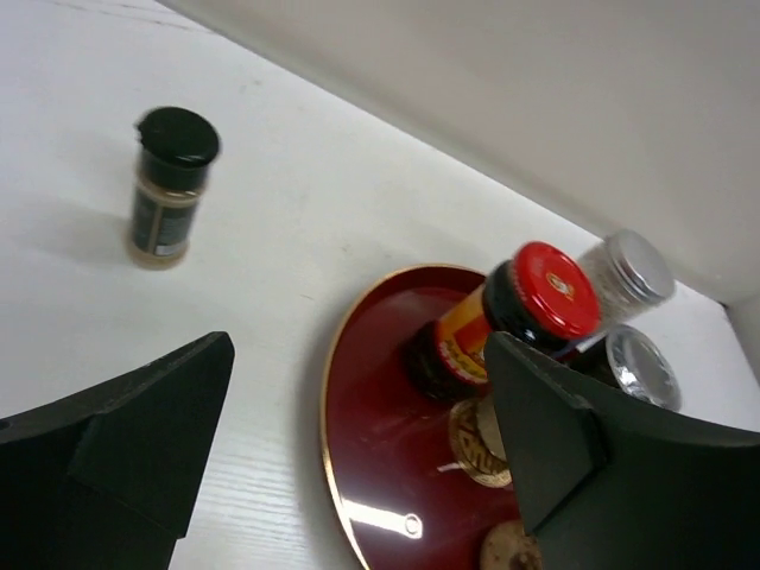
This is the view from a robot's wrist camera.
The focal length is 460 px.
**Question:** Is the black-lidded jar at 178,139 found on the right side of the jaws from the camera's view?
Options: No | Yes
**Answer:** No

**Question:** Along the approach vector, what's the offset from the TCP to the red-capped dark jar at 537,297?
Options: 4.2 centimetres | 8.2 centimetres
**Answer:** 8.2 centimetres

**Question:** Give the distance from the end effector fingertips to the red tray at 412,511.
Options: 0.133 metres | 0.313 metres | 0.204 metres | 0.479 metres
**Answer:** 0.204 metres

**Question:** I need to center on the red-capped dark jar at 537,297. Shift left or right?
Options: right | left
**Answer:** right

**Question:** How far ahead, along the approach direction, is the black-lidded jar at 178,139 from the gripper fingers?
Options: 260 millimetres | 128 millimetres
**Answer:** 128 millimetres

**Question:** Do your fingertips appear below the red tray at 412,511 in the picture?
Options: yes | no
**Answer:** no

